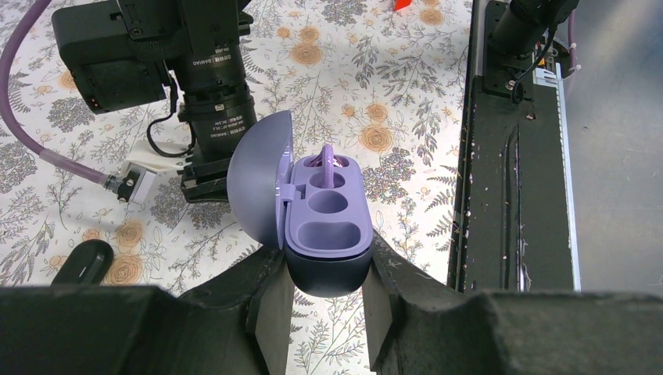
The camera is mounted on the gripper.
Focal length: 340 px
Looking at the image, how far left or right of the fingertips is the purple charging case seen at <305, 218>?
0.7 cm left.
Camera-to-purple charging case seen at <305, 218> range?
11.0 cm.
